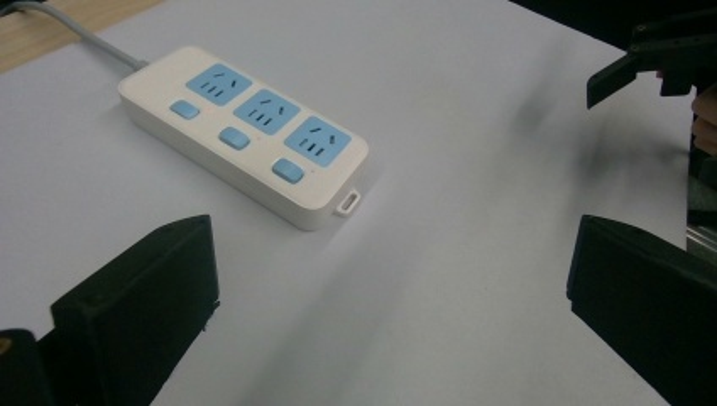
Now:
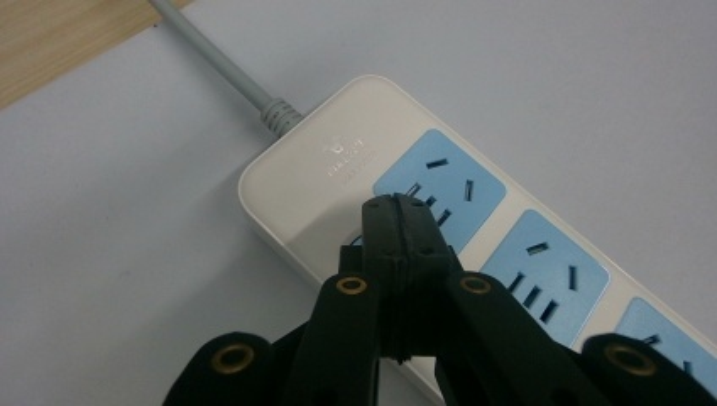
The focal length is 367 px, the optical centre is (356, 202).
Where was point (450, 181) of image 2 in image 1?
[224, 81]
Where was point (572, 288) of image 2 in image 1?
[280, 114]
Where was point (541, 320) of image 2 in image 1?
[263, 124]
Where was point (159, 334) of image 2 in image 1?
[79, 165]
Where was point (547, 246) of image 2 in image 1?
[270, 100]
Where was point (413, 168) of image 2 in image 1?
[206, 77]
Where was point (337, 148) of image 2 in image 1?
[168, 71]
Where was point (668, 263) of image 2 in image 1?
[365, 126]
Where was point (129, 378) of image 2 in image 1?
[62, 182]
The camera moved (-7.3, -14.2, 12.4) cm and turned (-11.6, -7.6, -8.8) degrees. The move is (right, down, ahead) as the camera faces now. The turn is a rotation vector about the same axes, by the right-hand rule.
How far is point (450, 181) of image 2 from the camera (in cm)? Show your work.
In image 1: (224, 81)
Lens distortion: small
With the camera's turn undone = (224, 81) rotated by (11.6, 7.6, 8.8) degrees = (294, -19)
Shift in y = -19 - 181 = -200 px
Pixels from centre = -19 - 202 = -221 px
Depth = (focal length * move down - pixels from centre * move ahead) / shift = (367 * (-14.2) - (-221) * 12.4) / (-200) = (-5211.4 - (-2740.4)) / (-200) = -2471 / (-200) = 12.4 cm
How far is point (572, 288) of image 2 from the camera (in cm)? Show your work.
In image 1: (280, 114)
Lens distortion: small
With the camera's turn undone = (280, 114) rotated by (11.6, 7.6, 8.8) degrees = (347, 25)
Shift in y = 25 - 288 = -263 px
Pixels from centre = 25 - 202 = -177 px
Depth = (focal length * move down - pixels from centre * move ahead) / shift = (367 * (-14.2) - (-177) * 12.4) / (-263) = (-5211.4 - (-2194.8)) / (-263) = -3016.6 / (-263) = 11.5 cm
